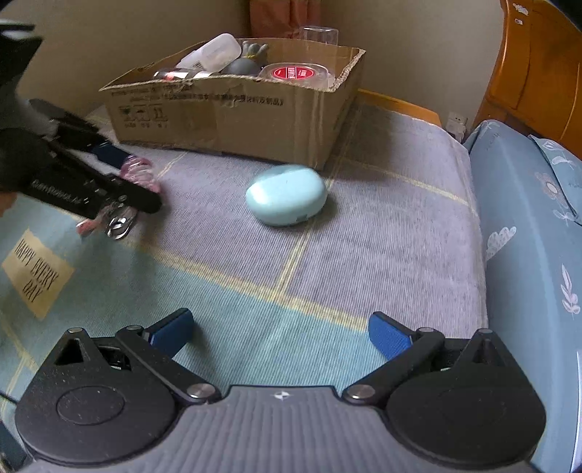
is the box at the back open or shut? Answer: It's open at the top, with items visible inside.
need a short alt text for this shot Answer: A black gripper reaches over a cloth-covered surface with a small round object and a box of items on it, while another gripper works at the left.
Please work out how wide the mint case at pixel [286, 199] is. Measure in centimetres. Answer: 5.9 cm
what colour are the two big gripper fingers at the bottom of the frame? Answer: They're black with light teal pads on the inner tips.
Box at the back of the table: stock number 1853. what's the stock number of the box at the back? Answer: 1853
